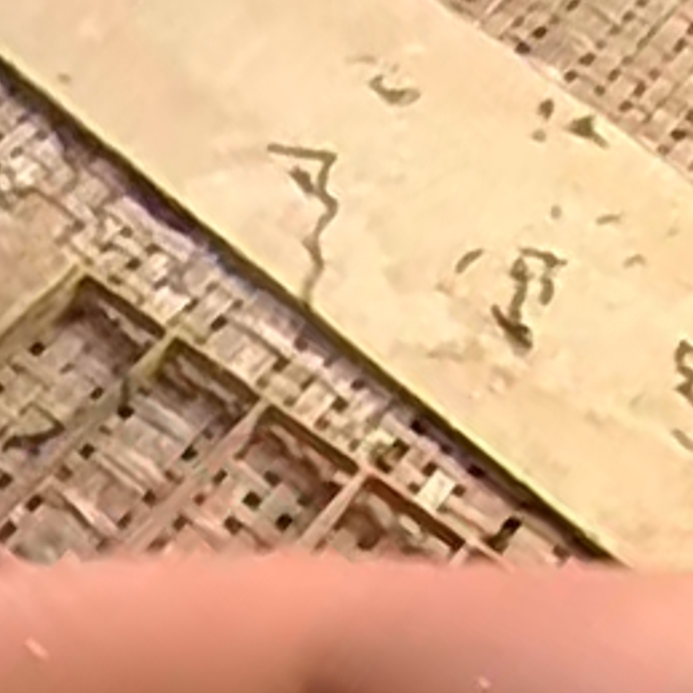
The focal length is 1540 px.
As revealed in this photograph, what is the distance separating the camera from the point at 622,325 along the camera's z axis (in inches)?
32.57

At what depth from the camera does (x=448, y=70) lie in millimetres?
890

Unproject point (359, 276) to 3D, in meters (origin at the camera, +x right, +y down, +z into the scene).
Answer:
(0.007, -0.036, 0.803)

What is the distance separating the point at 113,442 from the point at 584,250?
11.16 inches

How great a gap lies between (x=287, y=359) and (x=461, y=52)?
0.238m

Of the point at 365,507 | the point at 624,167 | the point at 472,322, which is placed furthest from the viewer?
the point at 624,167

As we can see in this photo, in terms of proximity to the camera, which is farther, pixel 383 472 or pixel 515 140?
pixel 515 140

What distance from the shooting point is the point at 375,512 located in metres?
0.728

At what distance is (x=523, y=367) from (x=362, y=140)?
0.531 feet

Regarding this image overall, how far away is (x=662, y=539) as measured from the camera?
2.400ft

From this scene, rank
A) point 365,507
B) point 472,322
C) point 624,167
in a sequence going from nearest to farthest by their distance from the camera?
point 365,507, point 472,322, point 624,167

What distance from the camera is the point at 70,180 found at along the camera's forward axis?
82.6 centimetres

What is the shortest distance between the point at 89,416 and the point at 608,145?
0.348 metres

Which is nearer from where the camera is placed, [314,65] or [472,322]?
[472,322]

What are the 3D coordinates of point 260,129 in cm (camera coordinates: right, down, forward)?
(-4.7, -12.0, 85.6)

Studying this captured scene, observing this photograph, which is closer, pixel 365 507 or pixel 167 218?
pixel 365 507

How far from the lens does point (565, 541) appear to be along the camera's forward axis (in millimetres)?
745

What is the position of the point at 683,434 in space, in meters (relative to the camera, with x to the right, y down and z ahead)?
(0.172, 0.045, 0.789)

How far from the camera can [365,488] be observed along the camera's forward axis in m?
0.727

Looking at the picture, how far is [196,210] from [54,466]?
0.560 feet

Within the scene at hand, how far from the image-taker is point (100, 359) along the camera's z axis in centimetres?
76.3

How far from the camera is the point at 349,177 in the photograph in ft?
2.763

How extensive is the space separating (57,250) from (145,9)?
19.2 centimetres
